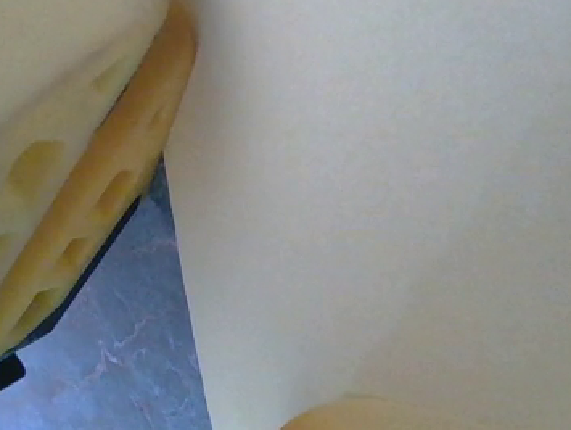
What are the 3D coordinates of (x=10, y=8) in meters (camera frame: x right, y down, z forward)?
(-0.028, -0.021, 0.064)

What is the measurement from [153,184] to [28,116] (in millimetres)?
51

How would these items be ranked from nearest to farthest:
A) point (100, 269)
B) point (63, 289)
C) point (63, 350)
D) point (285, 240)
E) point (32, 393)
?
point (285, 240), point (63, 289), point (100, 269), point (63, 350), point (32, 393)

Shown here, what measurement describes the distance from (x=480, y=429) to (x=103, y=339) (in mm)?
116

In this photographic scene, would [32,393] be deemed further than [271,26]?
Yes

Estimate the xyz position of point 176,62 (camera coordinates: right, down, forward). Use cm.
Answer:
(-1.6, -2.2, 9.0)

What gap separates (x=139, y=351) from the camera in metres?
0.14

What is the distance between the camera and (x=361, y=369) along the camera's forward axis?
3.06 inches

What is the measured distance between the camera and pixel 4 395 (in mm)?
309

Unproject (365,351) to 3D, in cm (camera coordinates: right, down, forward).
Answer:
(1.0, 1.7, 7.6)

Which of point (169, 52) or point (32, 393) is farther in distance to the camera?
point (32, 393)

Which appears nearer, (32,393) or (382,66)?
(382,66)

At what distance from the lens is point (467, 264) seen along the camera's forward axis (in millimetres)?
61

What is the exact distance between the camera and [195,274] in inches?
4.26

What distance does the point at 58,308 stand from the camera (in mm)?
113

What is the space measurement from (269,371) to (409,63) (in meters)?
0.05

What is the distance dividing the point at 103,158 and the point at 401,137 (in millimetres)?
46

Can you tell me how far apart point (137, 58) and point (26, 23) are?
1.5 cm

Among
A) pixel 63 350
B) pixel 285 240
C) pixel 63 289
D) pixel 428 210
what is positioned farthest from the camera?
pixel 63 350

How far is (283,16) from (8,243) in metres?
0.04

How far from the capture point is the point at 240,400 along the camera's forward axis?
0.344 ft

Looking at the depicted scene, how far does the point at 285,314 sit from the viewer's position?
88 millimetres

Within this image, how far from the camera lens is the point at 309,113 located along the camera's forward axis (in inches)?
2.97
